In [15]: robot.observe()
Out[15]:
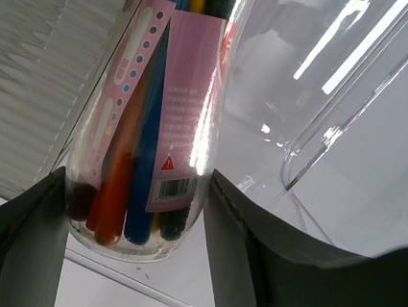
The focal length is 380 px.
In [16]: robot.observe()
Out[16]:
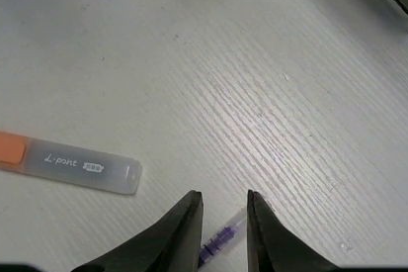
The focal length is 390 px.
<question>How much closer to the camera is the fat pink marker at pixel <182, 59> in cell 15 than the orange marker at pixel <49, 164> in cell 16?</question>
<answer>143 mm</answer>
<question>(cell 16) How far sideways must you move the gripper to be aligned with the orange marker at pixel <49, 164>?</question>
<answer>Left by 116 mm</answer>
